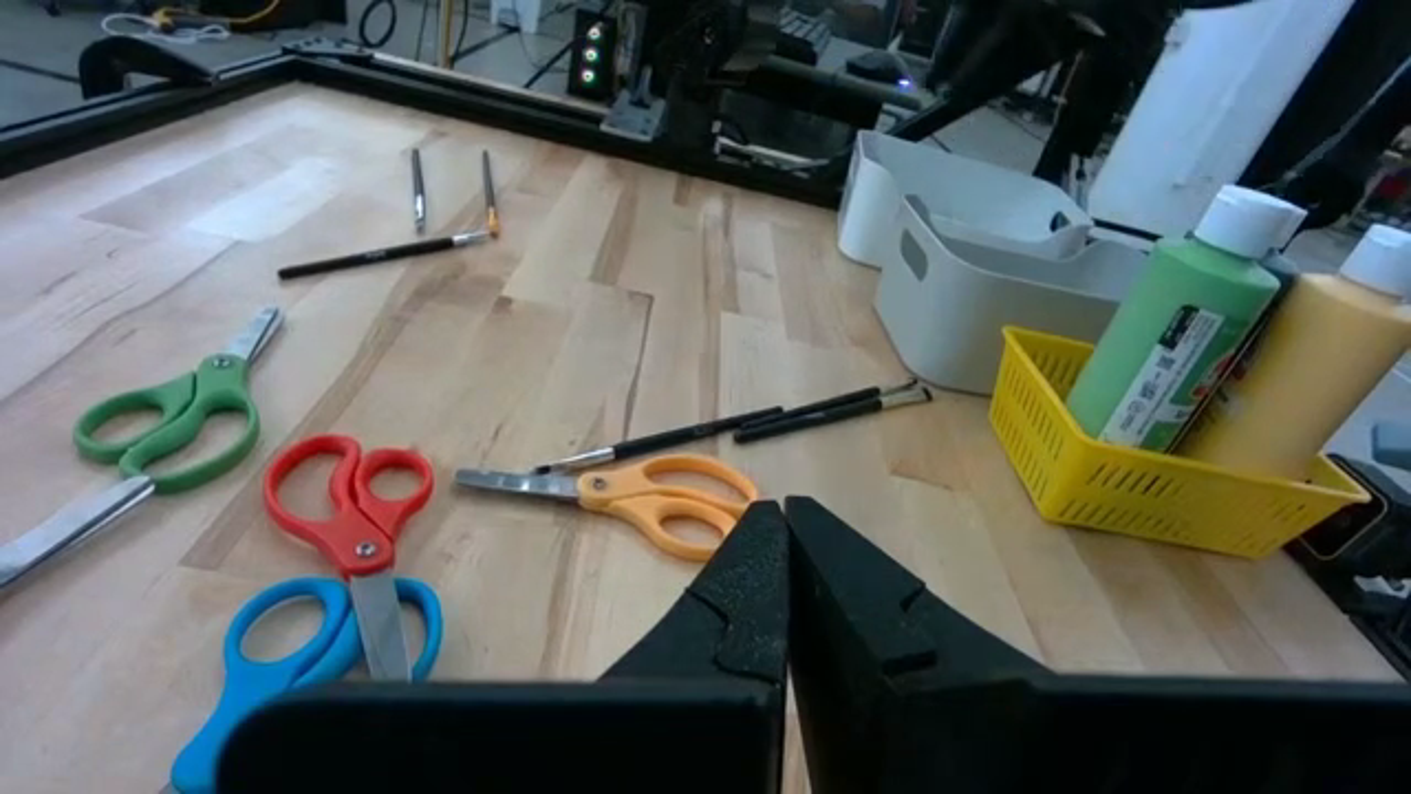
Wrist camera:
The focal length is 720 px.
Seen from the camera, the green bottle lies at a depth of 28.8 centimeters.
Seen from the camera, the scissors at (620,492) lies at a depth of 28.7 centimeters.
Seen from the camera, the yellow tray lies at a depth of 33.1 centimeters.
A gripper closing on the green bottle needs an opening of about 4.7 centimeters.
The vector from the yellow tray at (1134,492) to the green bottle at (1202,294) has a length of 9.6 centimeters.
